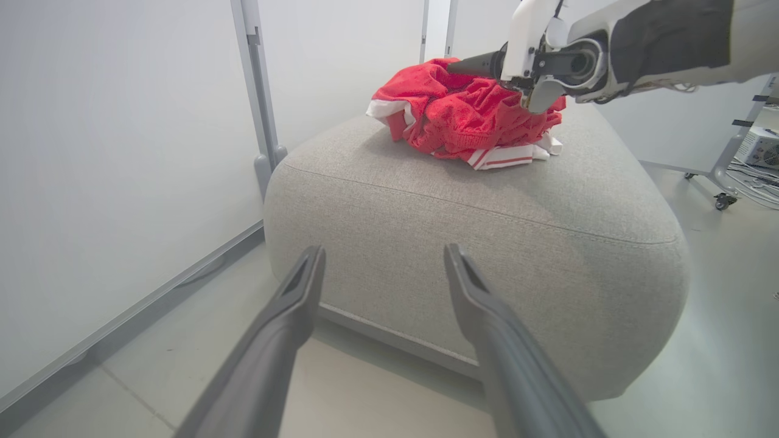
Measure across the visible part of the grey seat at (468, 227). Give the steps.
True size ≈ 52.5 cm
Endpoints: (269, 185), (687, 273)
Size in the image = √((687 - 269)² + (273 - 185)²) = 427 px
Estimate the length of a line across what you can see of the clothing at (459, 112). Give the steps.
True size ≈ 23.9 cm
Endpoints: (384, 85), (558, 148)
Size in the image = √((558 - 384)² + (148 - 85)²) = 185 px
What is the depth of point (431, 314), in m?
0.396
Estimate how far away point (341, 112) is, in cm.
100.9
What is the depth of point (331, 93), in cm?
93.6
